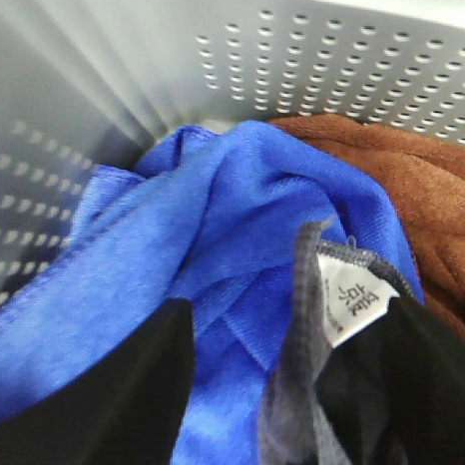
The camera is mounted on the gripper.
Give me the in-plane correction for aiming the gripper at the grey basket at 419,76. 47 millimeters right / 53 millimeters up
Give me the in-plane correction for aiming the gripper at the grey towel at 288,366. 1 millimeter right / 16 millimeters down
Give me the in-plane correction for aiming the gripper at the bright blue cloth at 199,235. 30 millimeters left / 1 millimeter up
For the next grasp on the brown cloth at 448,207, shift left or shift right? right
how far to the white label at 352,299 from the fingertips around 36 millimeters
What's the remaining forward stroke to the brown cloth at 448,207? around 102 millimeters
